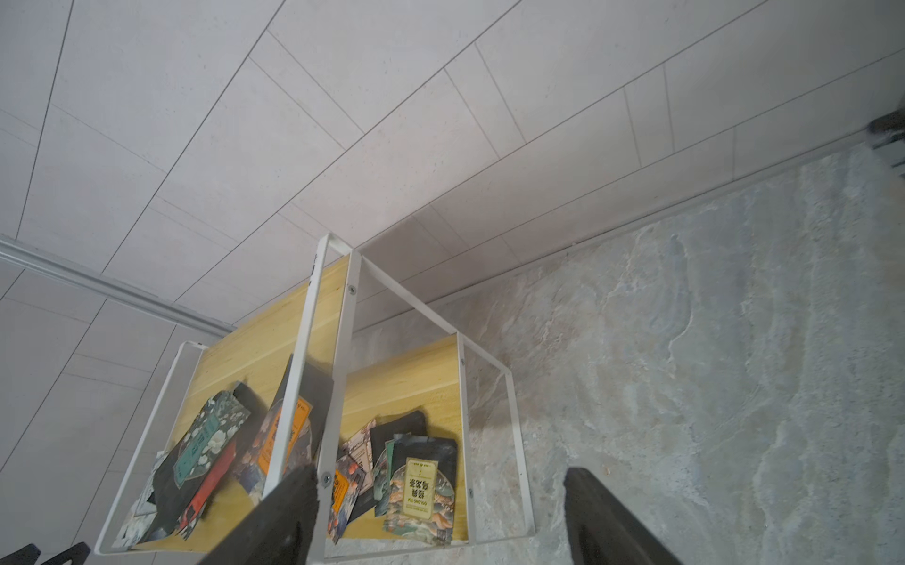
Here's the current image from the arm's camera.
Prompt: The gripper should point straight at the tan-labelled tea bag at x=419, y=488. How far must it move in each in-plane direction?
Response: Left by 21 mm / down by 222 mm

Prompt: The tan-labelled tea bag — depth?
Response: Approximately 328 mm

